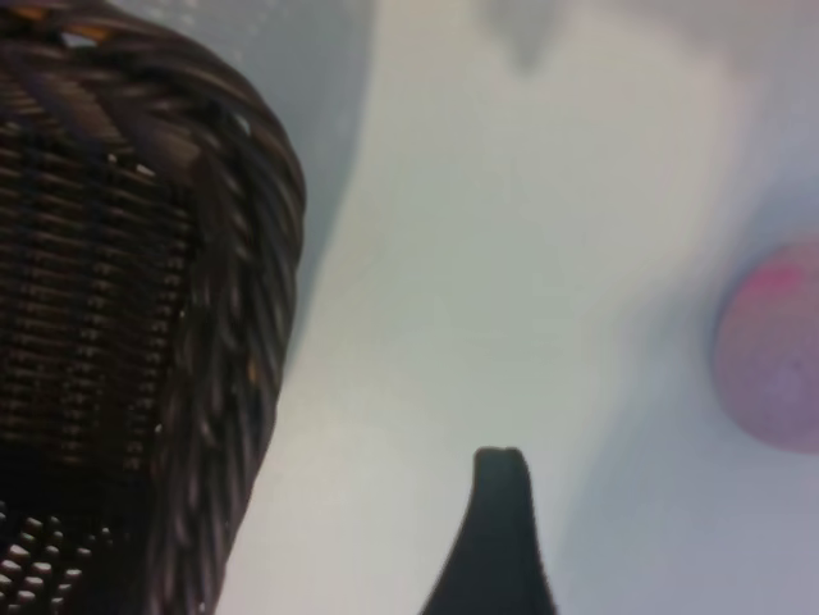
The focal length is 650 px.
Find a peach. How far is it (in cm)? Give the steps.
Pixel: (774, 360)
Endpoints: (765, 255), (765, 442)
Size in the image = 442 - 255 = 187 px
Physical size ≈ 8.1 cm
Depth = focal length · physical size / size in the image = 650 · 8.1 / 187 = 28.2 cm
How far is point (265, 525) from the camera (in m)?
0.29
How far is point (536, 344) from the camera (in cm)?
28.2
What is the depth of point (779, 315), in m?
0.28
